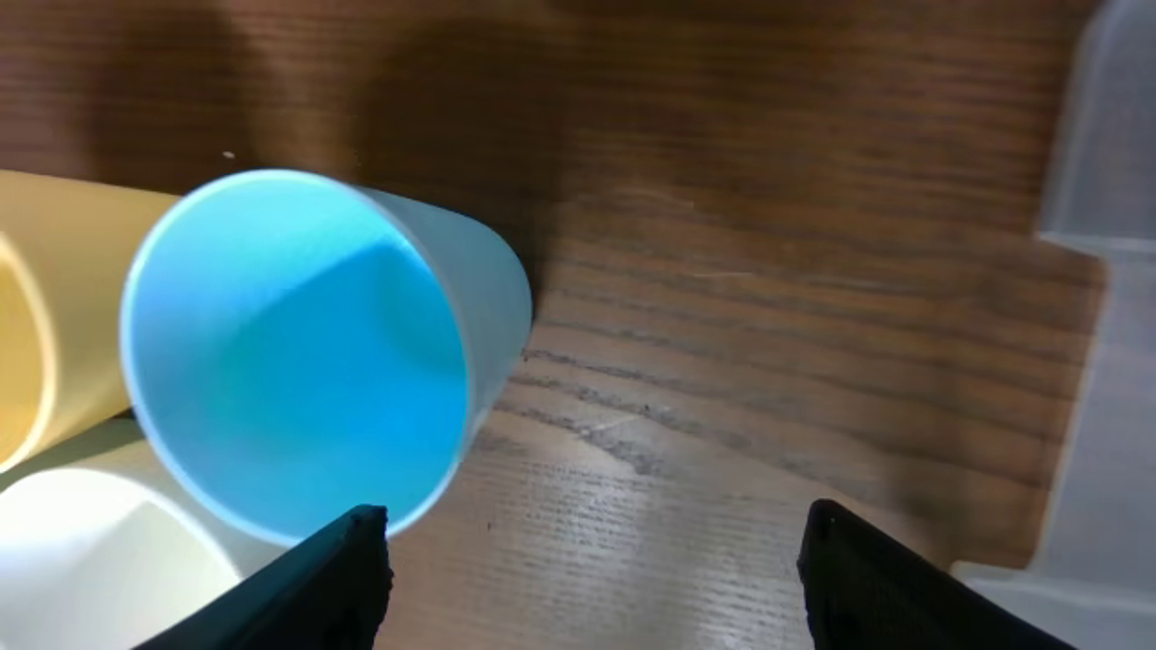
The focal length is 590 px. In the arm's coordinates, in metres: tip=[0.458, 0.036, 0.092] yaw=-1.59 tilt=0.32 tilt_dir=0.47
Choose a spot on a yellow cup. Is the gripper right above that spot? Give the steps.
Yellow cup: pixel (74, 222)
Spot straight below the gripper: (626, 375)
Gap right in the picture ≈ -0.123 m
Gap up in the picture ≈ 0.049 m
Picture right, in the arm's axes = (cos(yaw), sin(yaw)) = (cos(-1.59), sin(-1.59)) = (-0.019, -1.000)
Picture up, in the arm's axes = (-sin(yaw), cos(yaw)) = (1.000, -0.019)
Move = gap right * picture right + gap up * picture up = -0.123 * (-0.019, -1.000) + 0.049 * (1.000, -0.019) = (0.051, 0.122) m
Goal = tip + move = (0.458, 0.036) + (0.051, 0.122) = (0.509, 0.158) m
Distance to move = sqrt(0.051^2 + 0.122^2) = 0.132 m
Lined up (within 0.02 m)? 0.132 >= 0.02, so no
